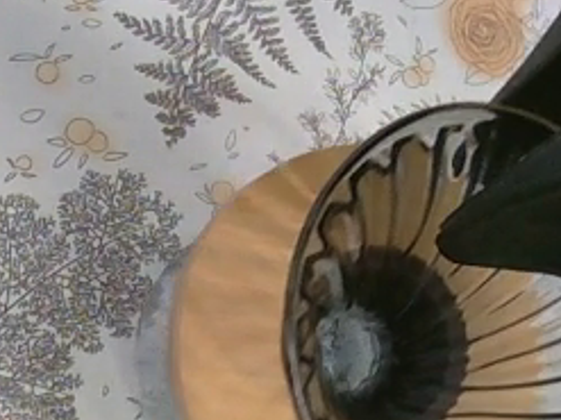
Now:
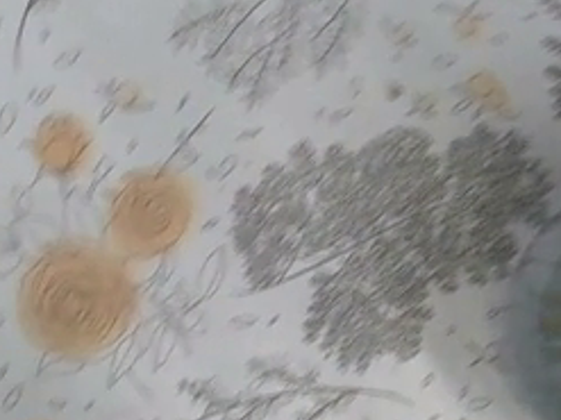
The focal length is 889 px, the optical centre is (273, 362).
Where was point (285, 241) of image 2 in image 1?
out of view
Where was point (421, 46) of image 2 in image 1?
[3, 105]
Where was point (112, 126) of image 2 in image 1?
out of view
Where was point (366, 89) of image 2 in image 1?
out of view
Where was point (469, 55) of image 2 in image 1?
[58, 102]
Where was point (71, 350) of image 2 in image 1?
out of view
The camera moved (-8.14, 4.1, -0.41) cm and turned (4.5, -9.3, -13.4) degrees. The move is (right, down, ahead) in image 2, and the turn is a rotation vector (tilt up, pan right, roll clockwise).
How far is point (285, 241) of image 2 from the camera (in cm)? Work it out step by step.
Match in image 1: out of view, so can't triangulate
Depth by eye ≈ 32.9 cm
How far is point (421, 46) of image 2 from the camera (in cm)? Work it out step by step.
Match in image 1: (3, 105)
Lens distortion: small
Without the rotation = (3, 105) rotated by (-4.5, 9.3, 13.4) degrees = (212, 149)
Disparity in x = 212 - 421 = -209 px
Pixels from centre = 212 - 273 = -61 px
Depth = (focal length · move right - pixels from centre · move ahead) / disparity = (889 · (-8.14) - (-61) · (-0.41)) / (-209) = (-7236.46 - 25.01) / (-209) = -7261.47 / (-209) = 34.7 cm
